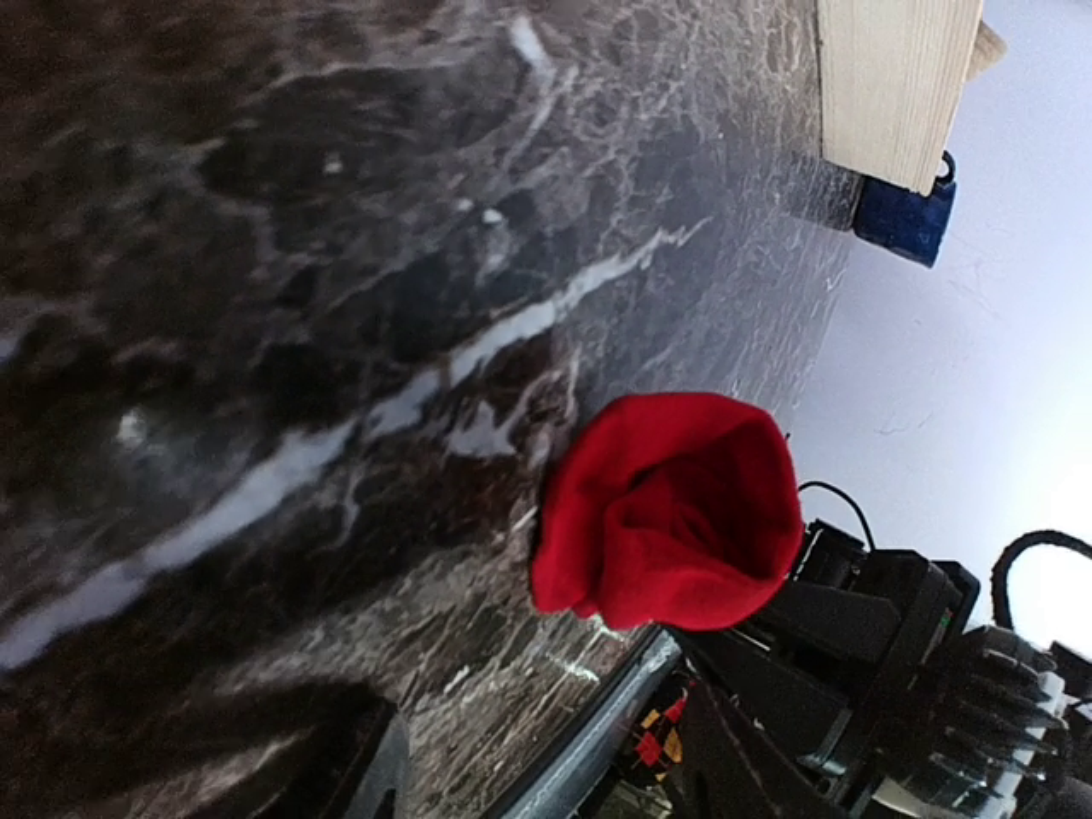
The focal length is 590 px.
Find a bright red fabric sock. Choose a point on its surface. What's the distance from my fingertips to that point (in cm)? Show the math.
Where the fingertips would meet: at (543, 717), depth ≈ 9.0 cm
Bright red fabric sock: at (673, 524), depth ≈ 11.6 cm
Ahead = object depth - fingertip depth = 11.6 - 9.0 = 2.6 cm
Right of the fingertips ≈ 2.7 cm
Down from the fingertips ≈ -2.9 cm
Distance = √(ahead² + right² + down²) = √(2.6² + 2.7² + (-2.9)²) = 4.7 cm
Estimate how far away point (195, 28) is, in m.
0.03
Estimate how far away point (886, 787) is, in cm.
11.8
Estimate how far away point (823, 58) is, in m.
0.17
